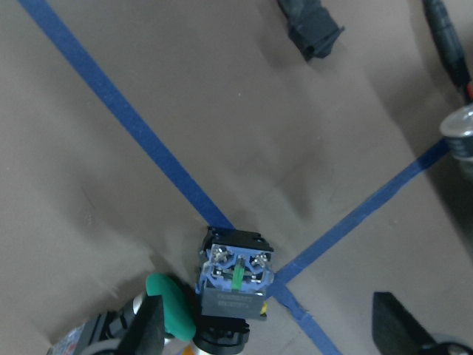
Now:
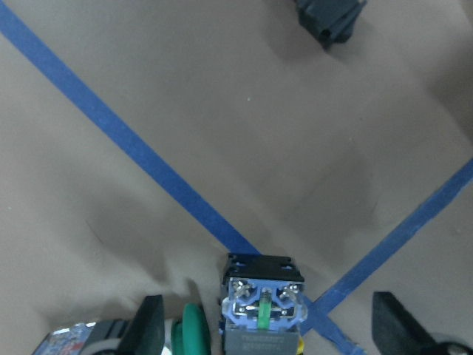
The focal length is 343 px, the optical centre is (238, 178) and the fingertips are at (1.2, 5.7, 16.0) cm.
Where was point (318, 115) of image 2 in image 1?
[295, 115]
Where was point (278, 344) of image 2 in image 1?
[247, 303]
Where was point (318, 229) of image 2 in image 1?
[285, 212]
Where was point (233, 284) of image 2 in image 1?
[213, 250]
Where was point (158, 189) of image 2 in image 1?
[151, 164]
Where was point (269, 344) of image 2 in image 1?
[239, 302]
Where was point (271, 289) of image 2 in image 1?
[245, 256]
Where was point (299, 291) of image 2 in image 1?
[268, 260]
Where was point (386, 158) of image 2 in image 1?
[346, 157]
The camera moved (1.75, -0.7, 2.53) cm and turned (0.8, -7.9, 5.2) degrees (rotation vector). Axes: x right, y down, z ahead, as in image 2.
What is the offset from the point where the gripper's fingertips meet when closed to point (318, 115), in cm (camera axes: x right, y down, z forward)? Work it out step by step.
Match in image 1: (295, 115)
Lens distortion: small
Without the rotation = (295, 115) rotated by (-0.8, 7.9, -5.2) degrees = (339, 111)
Disparity in x = 339 - 318 = 21 px
Pixels from centre = 339 - 238 = 101 px
Depth = (focal length · move right - pixels from centre · move ahead) / disparity = (343 · 1.75 - 101 · 2.53) / 21 = (600.25 - 255.53) / 21 = 344.72 / 21 = 16.4 cm
Right of the camera = (x - centre x) · depth / focal length = (318 - 238) · 16.4 / 343 = 3.8 cm
Down from the camera = (y - centre y) · depth / focal length = (115 - 178) · 16.4 / 343 = -3.0 cm
From the fingertips = (right, down, depth) - fingertips = (3.8, -3.0, 16.4) - (1.2, 5.7, 16.0) = (2.6, -8.7, 0.4) cm
Would closing now pinch that exact spot? no
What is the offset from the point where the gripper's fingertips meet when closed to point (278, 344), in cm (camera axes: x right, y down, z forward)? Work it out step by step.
Match in image 1: (247, 303)
Lens distortion: small
Without the rotation = (247, 303) rotated by (-0.8, 7.9, -5.2) degrees = (307, 307)
Disparity in y = 307 - 344 = -37 px
Pixels from centre = 307 - 178 = 129 px
Depth = (focal length · move down - pixels from centre · move ahead) / disparity = (343 · (-0.7) - 129 · 2.53) / (-37) = (-240.1 - 326.37) / (-37) = -566.47 / (-37) = 15.3 cm
Right of the camera = (x - centre x) · depth / focal length = (278 - 238) · 15.3 / 343 = 1.8 cm
Down from the camera = (y - centre y) · depth / focal length = (344 - 178) · 15.3 / 343 = 7.4 cm
From the fingertips = (right, down, depth) - fingertips = (1.8, 7.4, 15.3) - (1.2, 5.7, 16.0) = (0.6, 1.7, -0.7) cm
Would closing now pinch that exact spot? maybe
